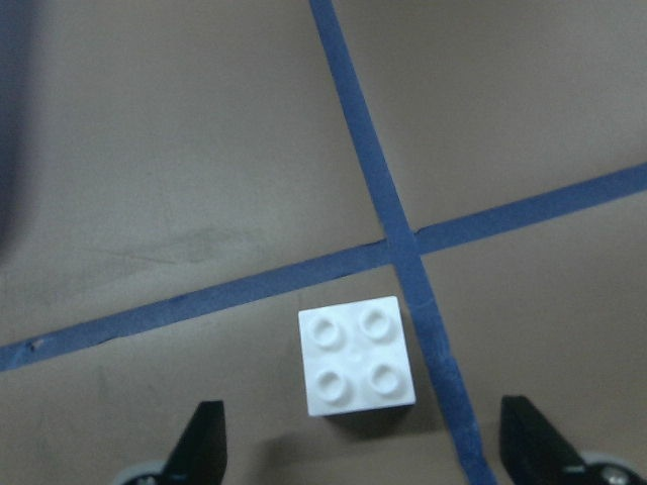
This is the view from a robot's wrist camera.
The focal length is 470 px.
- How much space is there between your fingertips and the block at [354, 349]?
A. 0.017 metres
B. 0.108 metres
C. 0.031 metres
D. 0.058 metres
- C
